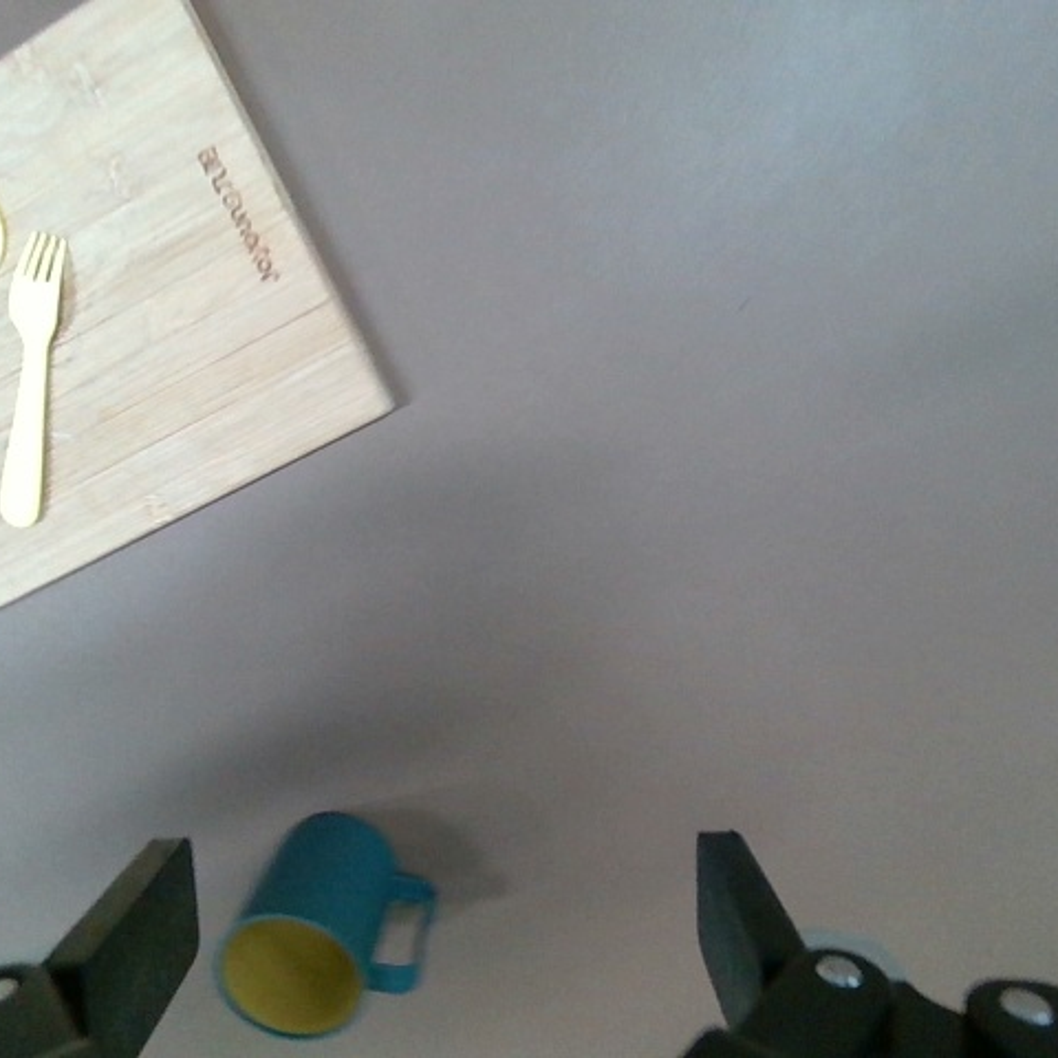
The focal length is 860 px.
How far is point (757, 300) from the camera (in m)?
0.425
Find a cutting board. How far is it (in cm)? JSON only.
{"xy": [214, 362], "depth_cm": 44.3}
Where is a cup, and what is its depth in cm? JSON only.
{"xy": [296, 968], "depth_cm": 48.0}
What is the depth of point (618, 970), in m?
0.544
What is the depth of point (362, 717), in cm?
51.0
